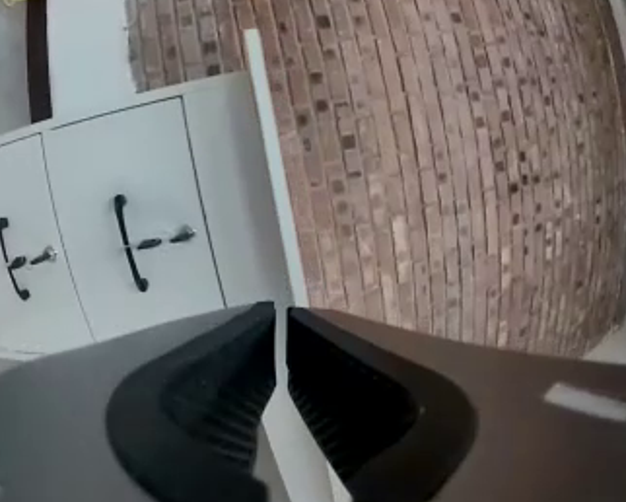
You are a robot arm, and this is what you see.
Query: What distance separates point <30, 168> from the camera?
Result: It's roughly 260 millimeters from the lens.
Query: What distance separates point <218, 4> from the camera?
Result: It's roughly 648 millimeters from the lens.
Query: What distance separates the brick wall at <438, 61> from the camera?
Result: It's roughly 801 millimeters from the lens.
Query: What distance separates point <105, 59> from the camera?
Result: It's roughly 634 millimeters from the lens.
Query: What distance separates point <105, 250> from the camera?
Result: It's roughly 306 millimeters from the lens.
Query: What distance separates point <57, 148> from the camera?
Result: It's roughly 259 millimeters from the lens.
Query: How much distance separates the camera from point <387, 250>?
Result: About 978 millimeters.
